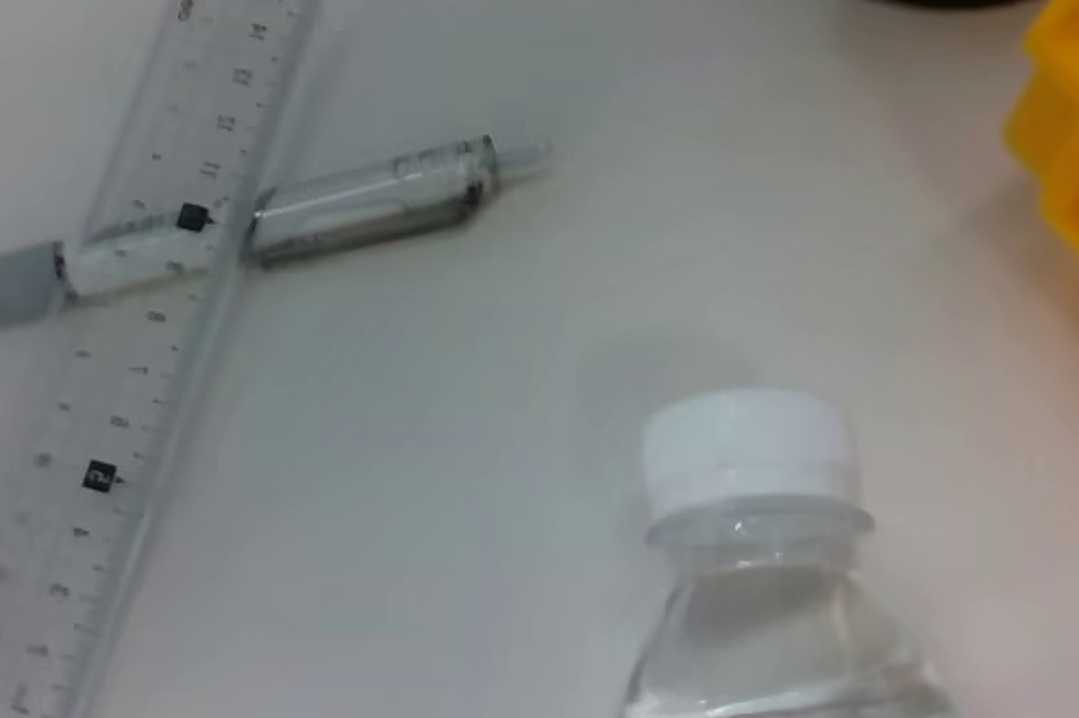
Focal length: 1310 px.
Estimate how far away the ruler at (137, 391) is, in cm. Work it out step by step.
Actual size ≈ 2.6 cm
Edges: (60, 362), (188, 410)
Size in pixels = sqrt((188 - 60)^2 + (410 - 362)^2) = 137 px
Depth = focal length * actual size / size in pixels = 1310 * 2.6 / 137 = 24.9 cm
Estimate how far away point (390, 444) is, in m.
0.24
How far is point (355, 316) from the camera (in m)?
0.25
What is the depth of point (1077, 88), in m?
0.19
